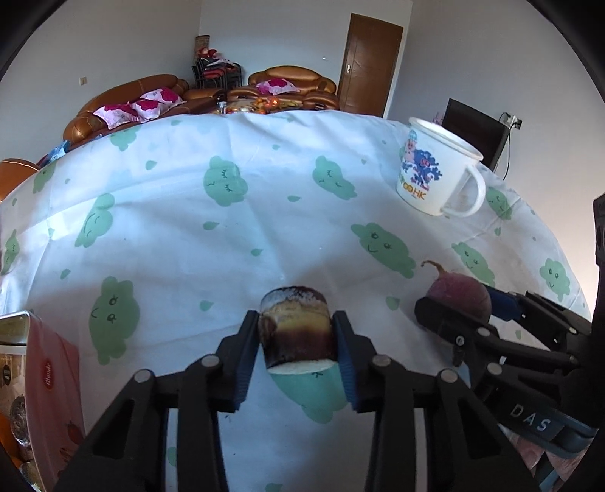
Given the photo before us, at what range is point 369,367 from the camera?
0.243ft

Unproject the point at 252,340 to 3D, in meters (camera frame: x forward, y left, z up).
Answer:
(0.095, 0.019, -0.036)

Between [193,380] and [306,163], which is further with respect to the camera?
[306,163]

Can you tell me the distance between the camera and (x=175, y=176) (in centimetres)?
20.9

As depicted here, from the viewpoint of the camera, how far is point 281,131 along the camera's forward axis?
0.797ft

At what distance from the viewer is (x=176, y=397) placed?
0.202ft

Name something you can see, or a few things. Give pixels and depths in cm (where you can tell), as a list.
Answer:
- pink tin box (42, 382)
- desk (227, 235): 17.8 cm
- purple fruit (459, 295): 10.8 cm

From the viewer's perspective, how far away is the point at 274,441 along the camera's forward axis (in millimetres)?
88

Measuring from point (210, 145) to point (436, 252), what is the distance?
0.851 feet

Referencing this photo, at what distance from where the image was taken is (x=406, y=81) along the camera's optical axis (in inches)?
95.91

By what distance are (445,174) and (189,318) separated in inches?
10.50

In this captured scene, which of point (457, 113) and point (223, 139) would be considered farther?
point (457, 113)

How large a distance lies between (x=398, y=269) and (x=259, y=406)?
0.142 meters

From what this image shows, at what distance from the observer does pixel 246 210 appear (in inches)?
7.90

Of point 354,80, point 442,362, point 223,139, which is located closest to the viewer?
point 442,362

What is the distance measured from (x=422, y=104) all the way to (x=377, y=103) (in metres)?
1.265

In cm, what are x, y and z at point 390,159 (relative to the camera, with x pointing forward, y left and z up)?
(28.3, -13.1, 13.8)

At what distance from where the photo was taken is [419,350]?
128 millimetres
